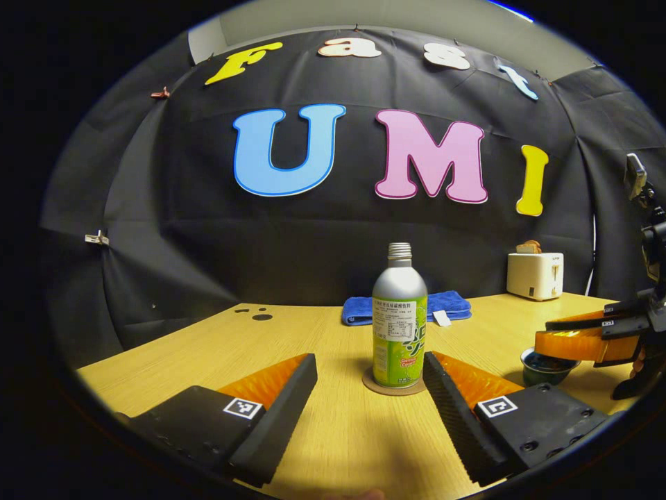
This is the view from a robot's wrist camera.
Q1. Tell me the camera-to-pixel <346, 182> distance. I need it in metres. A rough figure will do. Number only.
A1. 0.53

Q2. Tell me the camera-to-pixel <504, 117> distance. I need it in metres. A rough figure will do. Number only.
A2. 0.47

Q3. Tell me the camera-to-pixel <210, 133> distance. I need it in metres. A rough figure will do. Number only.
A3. 0.50

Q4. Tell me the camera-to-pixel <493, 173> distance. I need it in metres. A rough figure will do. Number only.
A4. 0.51

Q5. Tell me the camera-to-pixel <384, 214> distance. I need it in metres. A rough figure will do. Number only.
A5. 0.55

